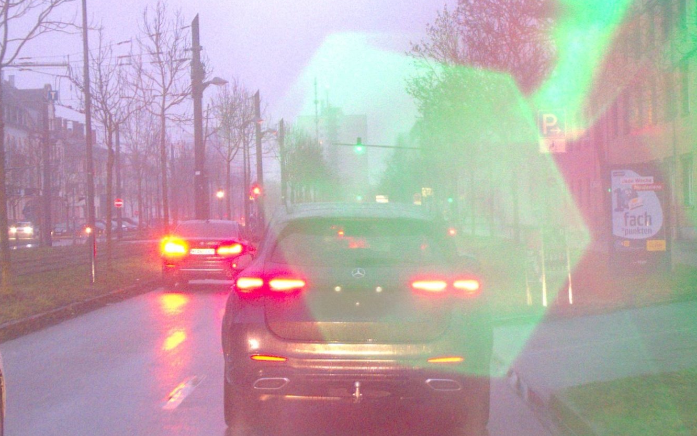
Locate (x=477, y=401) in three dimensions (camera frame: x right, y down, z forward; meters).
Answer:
(0.83, 1.16, 11.43)

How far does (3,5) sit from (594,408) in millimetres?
19079

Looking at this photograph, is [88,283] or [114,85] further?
[114,85]

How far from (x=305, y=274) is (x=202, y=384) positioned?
96 cm

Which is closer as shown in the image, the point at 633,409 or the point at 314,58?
the point at 314,58

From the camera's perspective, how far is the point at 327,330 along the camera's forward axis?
37.9ft

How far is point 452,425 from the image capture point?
37.8 feet

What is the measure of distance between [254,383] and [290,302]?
0.57m

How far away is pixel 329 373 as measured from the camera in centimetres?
1152

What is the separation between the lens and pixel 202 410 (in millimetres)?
11465

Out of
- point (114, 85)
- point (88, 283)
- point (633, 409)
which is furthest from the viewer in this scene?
point (114, 85)

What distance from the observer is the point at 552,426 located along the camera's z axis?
37.5ft

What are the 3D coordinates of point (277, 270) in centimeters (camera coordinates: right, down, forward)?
(-46, 34, 1152)

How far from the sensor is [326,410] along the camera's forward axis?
1146cm

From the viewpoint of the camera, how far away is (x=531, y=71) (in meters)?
27.0

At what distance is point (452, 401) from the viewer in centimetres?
1145

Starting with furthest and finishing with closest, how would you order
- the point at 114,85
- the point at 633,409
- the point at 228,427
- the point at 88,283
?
1. the point at 114,85
2. the point at 88,283
3. the point at 633,409
4. the point at 228,427

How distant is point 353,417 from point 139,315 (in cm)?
151

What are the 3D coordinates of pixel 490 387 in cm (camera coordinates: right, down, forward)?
(91, 108, 1151)

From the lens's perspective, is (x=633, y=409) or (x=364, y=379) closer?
(x=364, y=379)

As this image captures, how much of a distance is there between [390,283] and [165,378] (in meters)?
1.55

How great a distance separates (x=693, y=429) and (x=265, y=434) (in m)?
2.73

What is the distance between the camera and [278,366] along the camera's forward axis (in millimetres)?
11493
